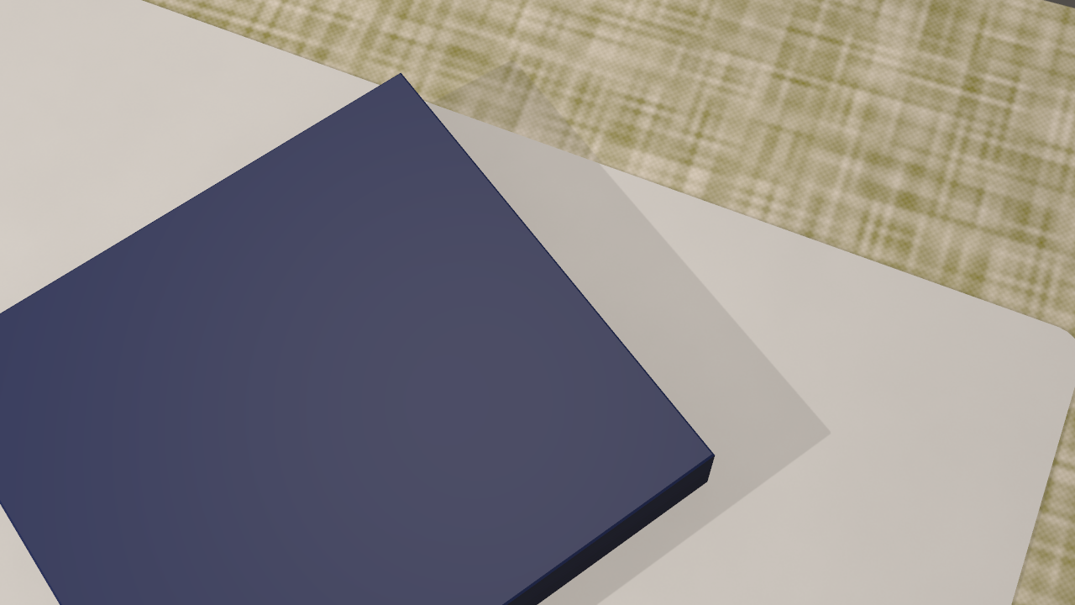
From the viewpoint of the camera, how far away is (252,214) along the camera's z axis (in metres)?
0.57

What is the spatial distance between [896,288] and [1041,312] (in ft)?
0.19

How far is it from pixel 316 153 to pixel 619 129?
0.13 meters

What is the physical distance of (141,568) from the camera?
51.3cm

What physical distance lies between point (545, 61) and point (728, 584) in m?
0.24

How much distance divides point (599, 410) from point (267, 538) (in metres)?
0.13

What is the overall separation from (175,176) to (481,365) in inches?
6.56

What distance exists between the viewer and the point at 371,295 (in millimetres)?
556

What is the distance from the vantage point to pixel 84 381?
543 millimetres

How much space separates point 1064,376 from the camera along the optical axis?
0.57 m

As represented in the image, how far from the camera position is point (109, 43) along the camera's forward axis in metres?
0.65

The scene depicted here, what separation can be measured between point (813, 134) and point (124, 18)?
0.30 meters

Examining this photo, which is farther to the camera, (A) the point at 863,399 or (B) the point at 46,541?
(A) the point at 863,399

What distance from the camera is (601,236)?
0.60 metres

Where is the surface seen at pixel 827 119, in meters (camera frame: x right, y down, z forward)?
(0.122, -0.077, 0.624)

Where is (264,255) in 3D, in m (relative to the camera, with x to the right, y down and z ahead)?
(-0.104, -0.018, 0.564)

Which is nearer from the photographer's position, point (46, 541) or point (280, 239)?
point (46, 541)

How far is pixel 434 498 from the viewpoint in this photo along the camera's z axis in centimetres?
52.2

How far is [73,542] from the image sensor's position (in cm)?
51.8

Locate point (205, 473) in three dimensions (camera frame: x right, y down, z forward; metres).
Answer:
(-0.118, 0.061, 0.528)
